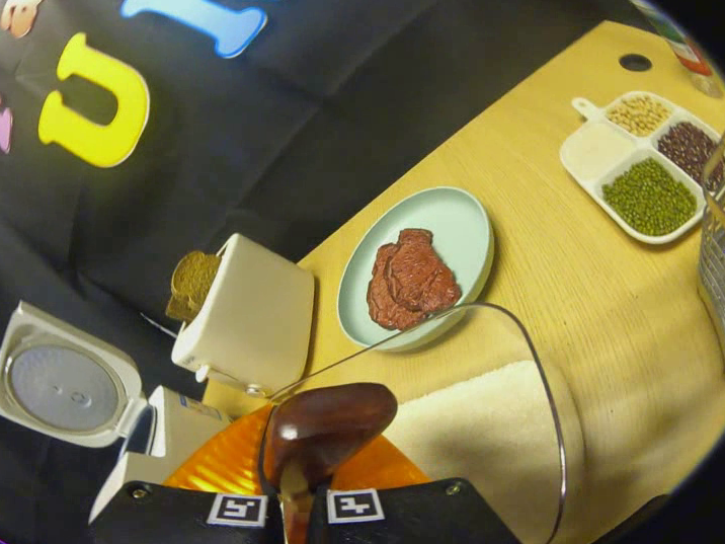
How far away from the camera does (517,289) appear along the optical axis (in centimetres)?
26.9

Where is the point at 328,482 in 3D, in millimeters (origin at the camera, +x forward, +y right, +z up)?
(81, -6, -74)

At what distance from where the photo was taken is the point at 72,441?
32.0cm

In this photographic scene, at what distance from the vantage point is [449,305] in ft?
0.993

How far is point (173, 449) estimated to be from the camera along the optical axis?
23.6cm

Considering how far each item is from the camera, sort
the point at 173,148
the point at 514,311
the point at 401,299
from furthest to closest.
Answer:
the point at 173,148 > the point at 401,299 > the point at 514,311

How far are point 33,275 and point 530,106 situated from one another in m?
1.278

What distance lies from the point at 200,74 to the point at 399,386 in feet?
1.921

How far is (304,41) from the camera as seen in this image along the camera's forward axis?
36.7cm

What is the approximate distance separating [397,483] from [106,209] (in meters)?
0.820

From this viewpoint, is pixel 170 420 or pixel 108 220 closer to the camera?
pixel 170 420

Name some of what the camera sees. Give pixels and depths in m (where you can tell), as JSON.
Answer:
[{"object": "clear container", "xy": [554, 403]}, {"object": "dark wooden spoon", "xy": [323, 425], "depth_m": 0.073}, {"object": "open cooker", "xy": [68, 390], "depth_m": 0.303}, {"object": "white toaster", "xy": [250, 312], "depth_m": 0.382}]

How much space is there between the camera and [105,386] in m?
0.339

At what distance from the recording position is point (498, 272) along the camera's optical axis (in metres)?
0.296

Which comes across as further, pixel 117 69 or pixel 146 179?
pixel 146 179

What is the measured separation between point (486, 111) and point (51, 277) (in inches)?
47.01

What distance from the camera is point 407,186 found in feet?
1.669

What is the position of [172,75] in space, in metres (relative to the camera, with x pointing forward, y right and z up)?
(0.388, -0.300, 0.390)
